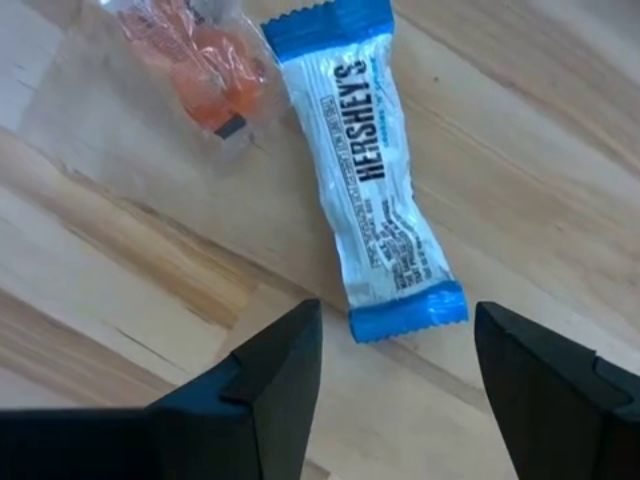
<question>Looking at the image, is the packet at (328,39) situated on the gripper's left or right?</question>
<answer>left</answer>
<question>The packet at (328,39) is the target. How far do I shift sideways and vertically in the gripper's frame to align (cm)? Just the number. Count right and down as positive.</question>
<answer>-1.8, -6.7</answer>
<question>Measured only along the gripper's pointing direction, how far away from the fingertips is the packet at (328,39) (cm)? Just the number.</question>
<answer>2.4</answer>
